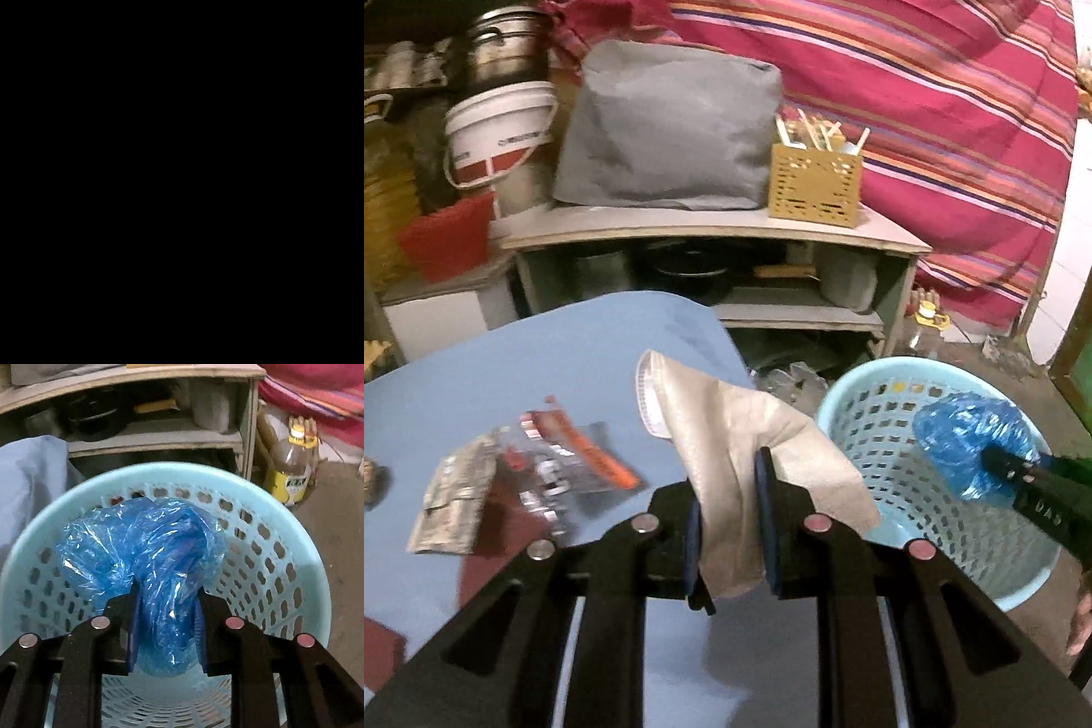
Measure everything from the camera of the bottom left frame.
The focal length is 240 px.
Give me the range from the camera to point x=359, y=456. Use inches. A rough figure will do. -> 38 inches
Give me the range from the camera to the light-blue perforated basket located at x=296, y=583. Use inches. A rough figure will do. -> 7 inches
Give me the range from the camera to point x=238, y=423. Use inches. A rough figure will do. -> 21 inches
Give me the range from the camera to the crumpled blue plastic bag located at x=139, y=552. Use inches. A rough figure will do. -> 5 inches
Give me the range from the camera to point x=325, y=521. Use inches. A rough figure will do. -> 33 inches
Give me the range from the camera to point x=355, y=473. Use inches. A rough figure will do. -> 40 inches
